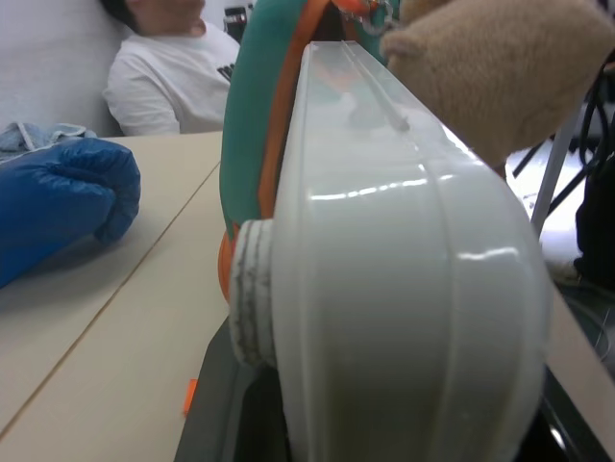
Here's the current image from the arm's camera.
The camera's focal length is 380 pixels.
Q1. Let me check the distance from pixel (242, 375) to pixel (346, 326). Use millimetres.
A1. 23

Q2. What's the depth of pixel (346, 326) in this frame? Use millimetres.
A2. 51

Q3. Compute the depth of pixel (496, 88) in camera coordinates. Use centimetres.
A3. 16.2

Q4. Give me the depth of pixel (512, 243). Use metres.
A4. 0.051

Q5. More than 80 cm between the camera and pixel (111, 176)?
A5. No.

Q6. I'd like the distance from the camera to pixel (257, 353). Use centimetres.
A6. 6.1

